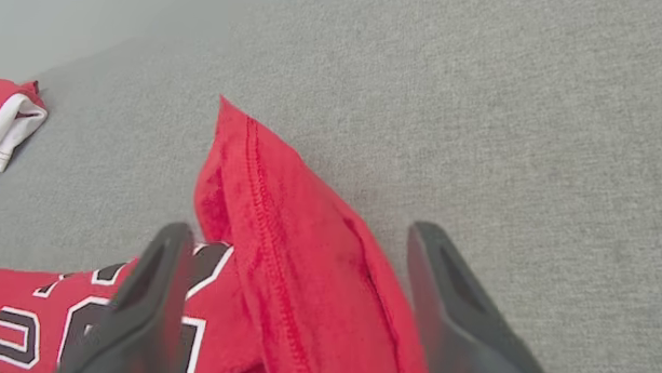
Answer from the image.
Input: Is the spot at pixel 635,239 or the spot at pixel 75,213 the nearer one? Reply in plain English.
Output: The spot at pixel 635,239, I think.
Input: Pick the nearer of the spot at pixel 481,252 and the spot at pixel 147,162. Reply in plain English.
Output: Should be the spot at pixel 481,252.
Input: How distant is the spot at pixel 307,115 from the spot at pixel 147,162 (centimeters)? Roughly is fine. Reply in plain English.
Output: Just about 12 cm.
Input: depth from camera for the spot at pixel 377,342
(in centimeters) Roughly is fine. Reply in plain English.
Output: Somewhere near 18 cm.
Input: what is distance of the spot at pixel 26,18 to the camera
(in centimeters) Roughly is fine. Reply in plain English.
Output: 90 cm, roughly.
